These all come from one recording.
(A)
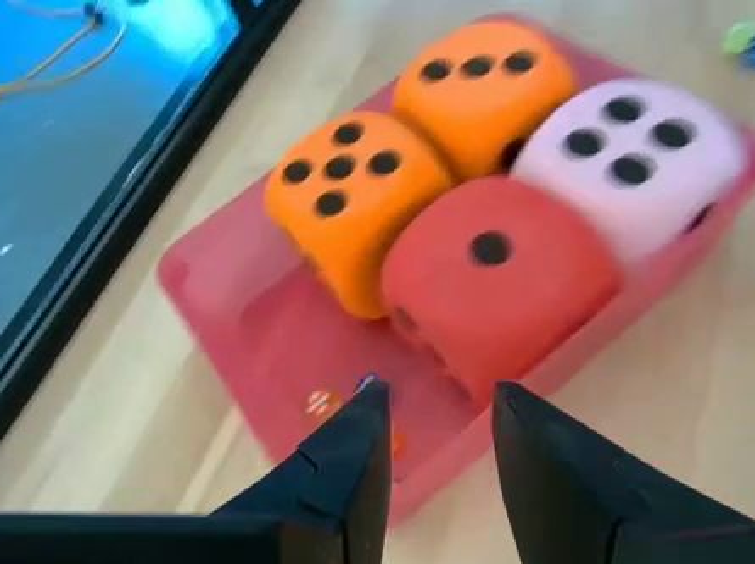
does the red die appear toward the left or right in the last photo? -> right
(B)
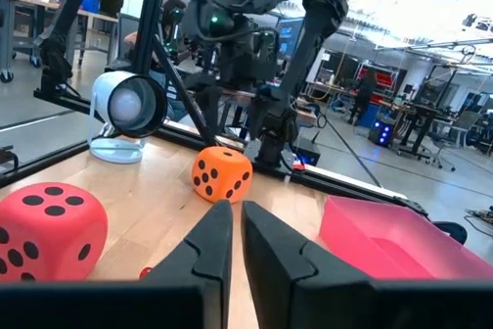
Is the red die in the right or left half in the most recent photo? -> left
